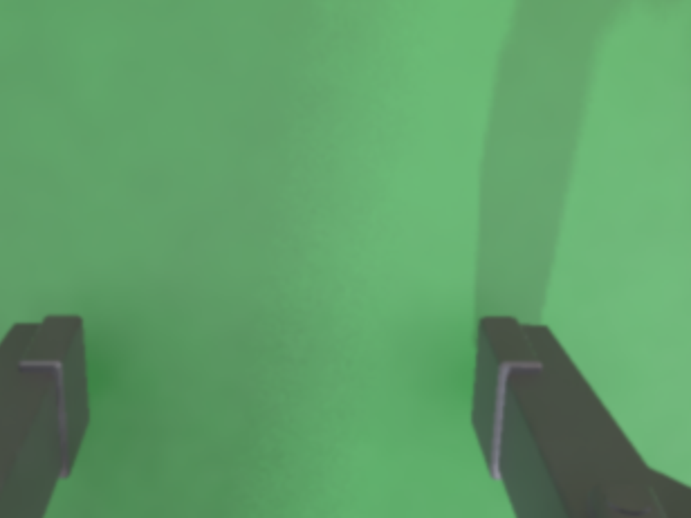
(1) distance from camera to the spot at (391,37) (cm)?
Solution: 16.1
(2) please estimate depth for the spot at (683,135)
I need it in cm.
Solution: 16.3
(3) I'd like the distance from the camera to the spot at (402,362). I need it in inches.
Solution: 6.2
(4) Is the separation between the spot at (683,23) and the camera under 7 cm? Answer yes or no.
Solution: no
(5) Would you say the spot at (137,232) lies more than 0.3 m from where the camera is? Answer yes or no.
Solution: no
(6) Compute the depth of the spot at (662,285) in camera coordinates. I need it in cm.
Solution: 16.1
